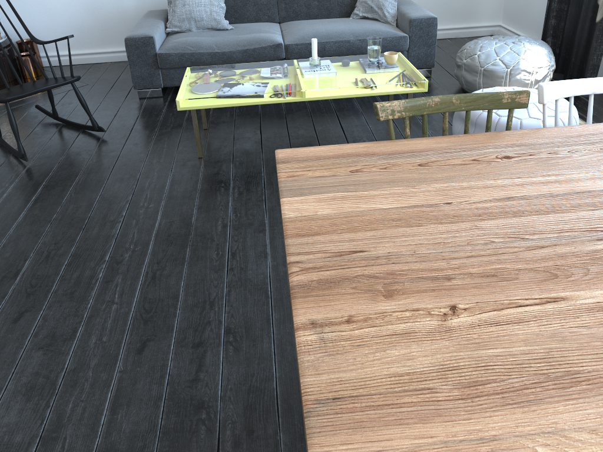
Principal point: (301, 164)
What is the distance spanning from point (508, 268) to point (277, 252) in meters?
1.35

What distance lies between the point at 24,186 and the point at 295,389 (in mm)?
2038

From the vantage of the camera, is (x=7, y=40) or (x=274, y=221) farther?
(x=7, y=40)

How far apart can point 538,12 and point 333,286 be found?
435 cm

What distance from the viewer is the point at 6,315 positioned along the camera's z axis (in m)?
1.96

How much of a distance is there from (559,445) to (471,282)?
1.06 ft

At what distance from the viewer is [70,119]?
147 inches

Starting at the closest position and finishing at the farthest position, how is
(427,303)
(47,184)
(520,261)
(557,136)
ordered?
(427,303) < (520,261) < (557,136) < (47,184)

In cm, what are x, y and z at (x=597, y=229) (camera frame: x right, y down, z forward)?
(62, 14, 109)

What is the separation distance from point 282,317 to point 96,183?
1501mm

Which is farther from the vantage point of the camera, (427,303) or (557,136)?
(557,136)

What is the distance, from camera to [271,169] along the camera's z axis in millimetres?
2907

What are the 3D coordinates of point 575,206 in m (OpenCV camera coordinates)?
(0.62, 0.09, 1.17)

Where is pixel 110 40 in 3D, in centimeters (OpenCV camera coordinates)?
(-182, -117, 493)

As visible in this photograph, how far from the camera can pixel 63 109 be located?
3.91m

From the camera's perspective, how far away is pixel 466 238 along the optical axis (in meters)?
1.08

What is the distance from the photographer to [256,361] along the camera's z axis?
1.72 meters

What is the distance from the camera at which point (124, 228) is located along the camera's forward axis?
2442 mm

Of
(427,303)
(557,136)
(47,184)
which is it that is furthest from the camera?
(47,184)

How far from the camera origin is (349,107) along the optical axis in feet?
12.1

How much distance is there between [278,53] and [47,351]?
8.85ft

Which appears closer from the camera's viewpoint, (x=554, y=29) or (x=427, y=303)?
(x=427, y=303)

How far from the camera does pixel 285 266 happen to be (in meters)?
2.15
